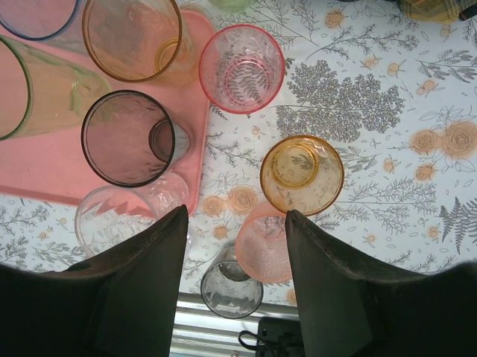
Moving the yellow plaid cloth at (436, 10) horizontally to reach the salmon-pink tray at (45, 167): right or left? Answer: Left
Against the salmon-pink tray at (45, 167), is the yellow plaid cloth at (436, 10) down or up in the picture? Answer: Up
After a forward step of 34 centimetres, would the gripper's fingertips sit beyond the yellow plaid cloth at (436, 10)? Answer: Yep
